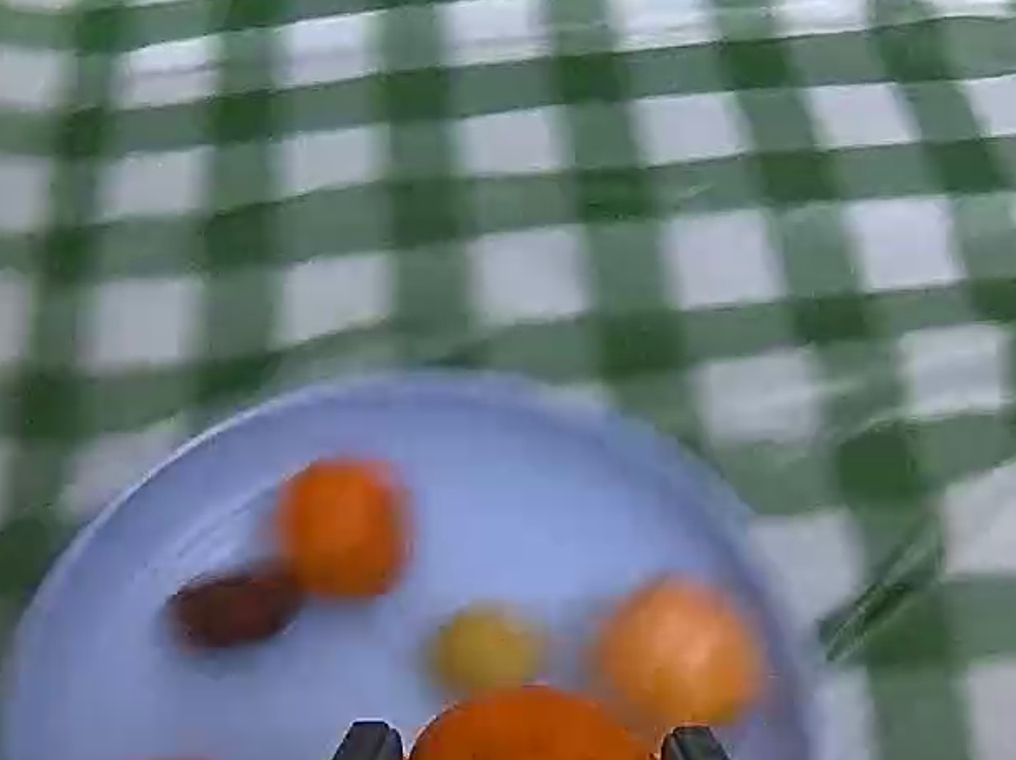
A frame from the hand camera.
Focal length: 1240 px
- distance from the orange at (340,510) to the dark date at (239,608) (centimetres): 3.7
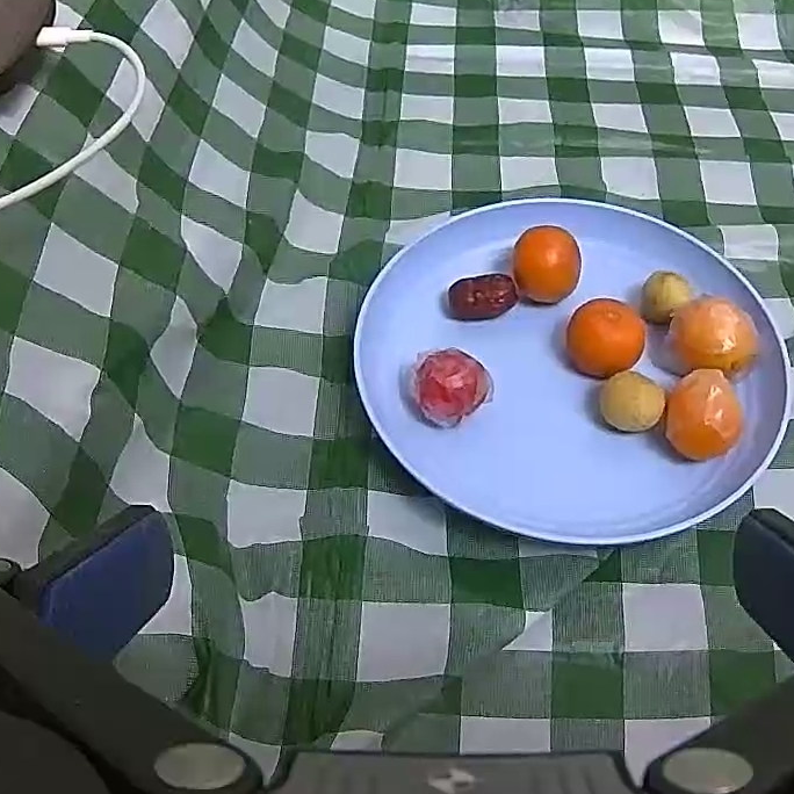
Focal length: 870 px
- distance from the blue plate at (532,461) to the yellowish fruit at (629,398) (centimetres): 5.0
